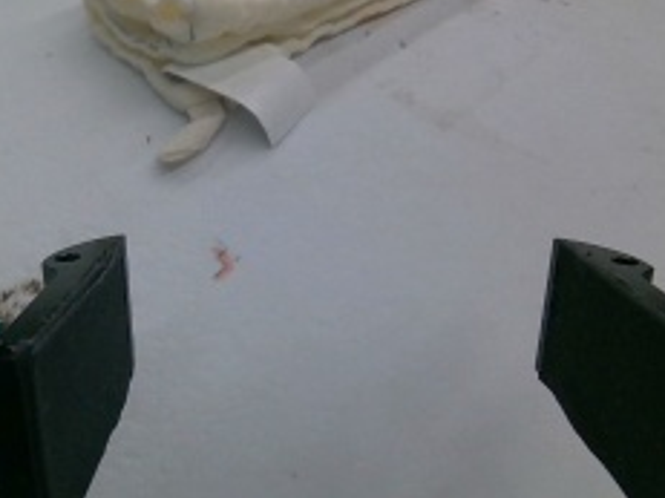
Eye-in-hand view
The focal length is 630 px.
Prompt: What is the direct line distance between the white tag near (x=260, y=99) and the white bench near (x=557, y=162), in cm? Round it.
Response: 10 centimetres

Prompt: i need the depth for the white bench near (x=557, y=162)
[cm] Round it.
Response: 21 centimetres

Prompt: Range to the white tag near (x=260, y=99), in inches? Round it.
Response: 8 inches

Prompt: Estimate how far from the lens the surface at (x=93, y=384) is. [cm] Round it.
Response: 8 centimetres

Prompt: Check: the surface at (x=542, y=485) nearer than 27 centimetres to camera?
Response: Yes

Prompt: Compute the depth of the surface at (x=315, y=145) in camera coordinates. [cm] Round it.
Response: 20 centimetres

